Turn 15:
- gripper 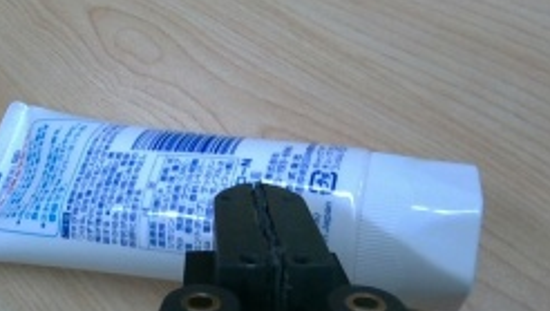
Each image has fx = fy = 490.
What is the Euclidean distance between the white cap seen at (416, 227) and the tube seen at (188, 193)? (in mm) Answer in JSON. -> {"value_mm": 55}
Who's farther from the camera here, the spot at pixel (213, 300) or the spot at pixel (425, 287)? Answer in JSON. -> {"value": "spot at pixel (425, 287)"}
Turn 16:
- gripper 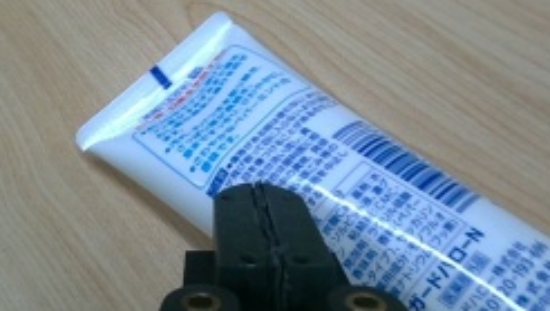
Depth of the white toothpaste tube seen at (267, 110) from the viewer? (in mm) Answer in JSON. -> {"value_mm": 135}
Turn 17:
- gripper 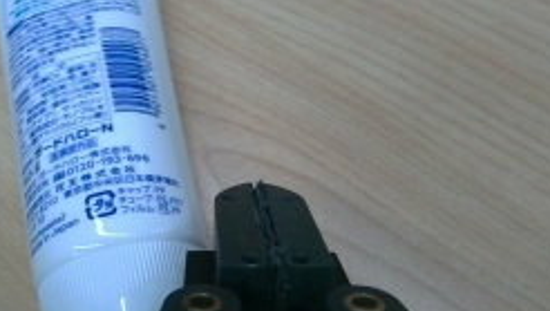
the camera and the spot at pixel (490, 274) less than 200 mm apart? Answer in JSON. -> {"value": true}
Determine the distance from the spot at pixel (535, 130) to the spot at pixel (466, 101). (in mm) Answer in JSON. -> {"value_mm": 20}
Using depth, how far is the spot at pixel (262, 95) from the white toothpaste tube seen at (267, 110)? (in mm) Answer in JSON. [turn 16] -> {"value_mm": 7}
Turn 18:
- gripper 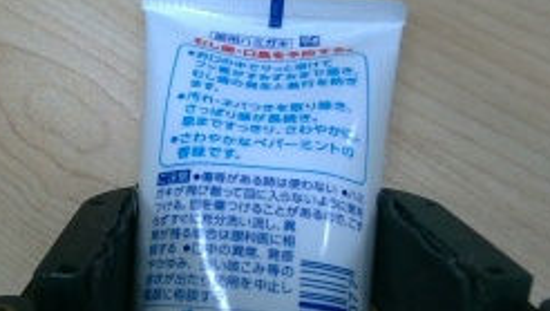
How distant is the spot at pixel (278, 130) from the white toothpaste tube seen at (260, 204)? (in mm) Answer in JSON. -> {"value_mm": 14}
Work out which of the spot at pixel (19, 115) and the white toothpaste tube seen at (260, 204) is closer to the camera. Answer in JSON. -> {"value": "white toothpaste tube seen at (260, 204)"}
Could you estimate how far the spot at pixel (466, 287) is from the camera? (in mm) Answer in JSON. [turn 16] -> {"value_mm": 89}
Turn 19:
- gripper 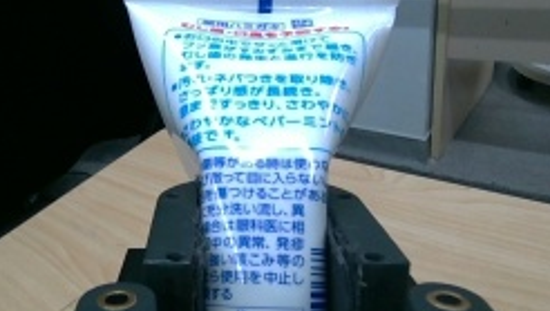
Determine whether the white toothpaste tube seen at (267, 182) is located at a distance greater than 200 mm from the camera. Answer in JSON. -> {"value": false}
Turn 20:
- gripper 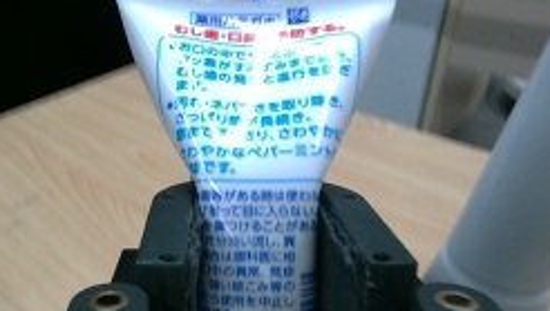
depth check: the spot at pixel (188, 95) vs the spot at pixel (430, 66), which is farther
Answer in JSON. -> {"value": "spot at pixel (430, 66)"}
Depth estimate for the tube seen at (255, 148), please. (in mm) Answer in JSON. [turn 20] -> {"value_mm": 92}
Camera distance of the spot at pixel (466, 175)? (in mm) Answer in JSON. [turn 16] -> {"value_mm": 136}
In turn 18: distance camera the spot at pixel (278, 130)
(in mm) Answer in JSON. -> {"value_mm": 85}
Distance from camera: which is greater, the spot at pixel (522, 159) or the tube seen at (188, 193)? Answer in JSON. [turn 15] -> {"value": "spot at pixel (522, 159)"}
